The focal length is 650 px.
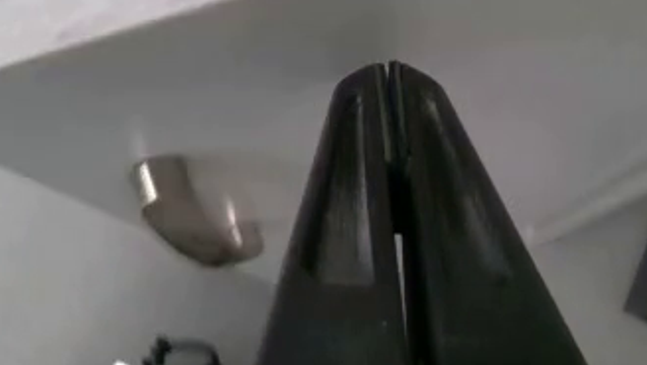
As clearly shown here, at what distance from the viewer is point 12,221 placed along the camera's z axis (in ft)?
3.429

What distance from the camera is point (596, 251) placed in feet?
3.198

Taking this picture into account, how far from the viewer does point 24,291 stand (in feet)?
3.353

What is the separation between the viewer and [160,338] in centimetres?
98.1

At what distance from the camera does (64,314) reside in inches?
39.76

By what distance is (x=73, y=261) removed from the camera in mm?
1025

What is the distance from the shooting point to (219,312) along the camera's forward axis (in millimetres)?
994

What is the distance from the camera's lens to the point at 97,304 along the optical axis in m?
1.009

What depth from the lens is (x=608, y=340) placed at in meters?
0.944
